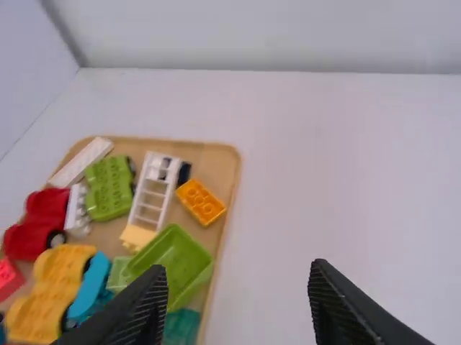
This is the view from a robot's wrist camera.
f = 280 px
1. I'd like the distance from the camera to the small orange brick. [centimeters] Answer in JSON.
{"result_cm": 33.8}
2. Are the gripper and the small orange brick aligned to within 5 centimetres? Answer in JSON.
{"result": false}
